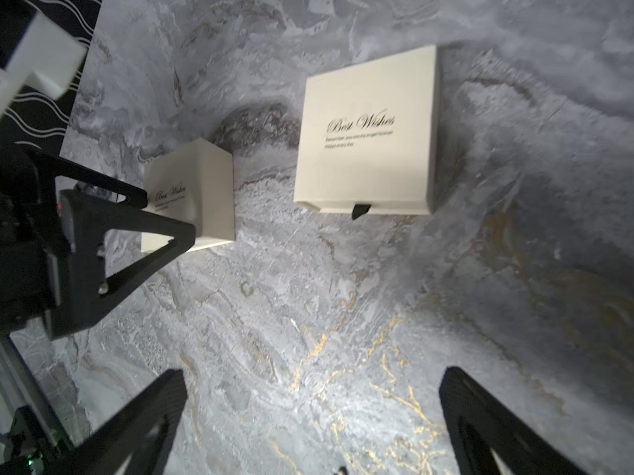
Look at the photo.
| axial distance tip to the cream drawer-style jewelry box at pixel (371, 104) | 10.6cm. |
| the cream drawer-style jewelry box at pixel (371, 104) left-right relation to gripper | Right. |
| Gripper-view vertical move to the cream drawer-style jewelry box at pixel (371, 104) | Up. |
